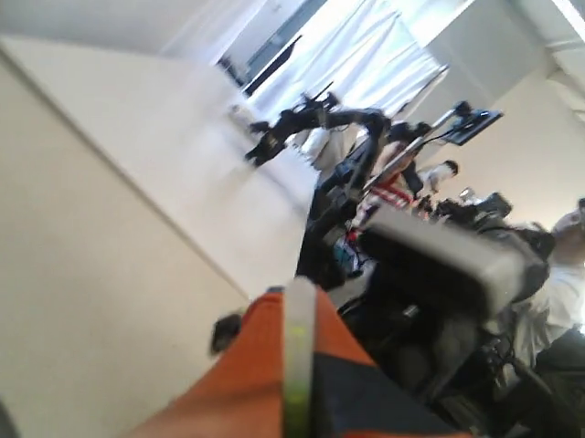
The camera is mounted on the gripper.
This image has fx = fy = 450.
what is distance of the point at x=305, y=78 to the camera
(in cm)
348.7 cm.

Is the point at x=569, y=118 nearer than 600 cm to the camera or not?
Yes.

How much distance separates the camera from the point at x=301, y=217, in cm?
151.1 cm.

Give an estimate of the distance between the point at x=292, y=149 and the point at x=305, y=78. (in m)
1.331 m.

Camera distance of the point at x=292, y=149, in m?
2.346 m.

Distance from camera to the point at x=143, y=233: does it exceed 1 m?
No.

